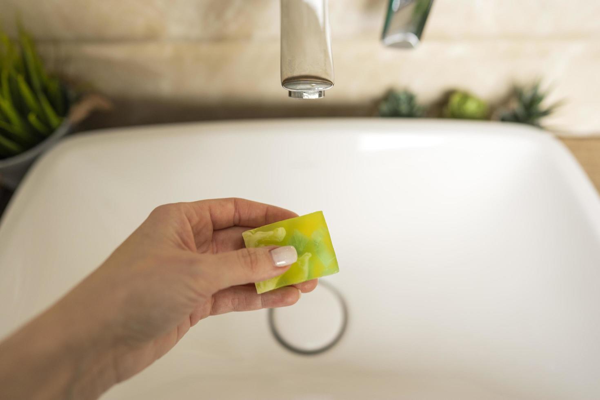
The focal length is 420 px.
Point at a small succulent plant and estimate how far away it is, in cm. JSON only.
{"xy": [527, 106], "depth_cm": 41.4}
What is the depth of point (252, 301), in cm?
31.6
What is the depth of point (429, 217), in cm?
38.6
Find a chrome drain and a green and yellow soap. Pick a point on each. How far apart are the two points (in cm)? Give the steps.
Chrome drain: pixel (311, 321), depth ≈ 37.0 cm
Green and yellow soap: pixel (304, 245), depth ≈ 29.7 cm
Gap in the image plane ≈ 7.5 cm
Depth gap = 37.0 - 29.7 = 7.3 cm
Straight-line distance = sqrt(gap in the image plane^2 + depth gap^2) = sqrt(7.5^2 + 7.3^2) = 10.5 cm
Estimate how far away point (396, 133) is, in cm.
36.1
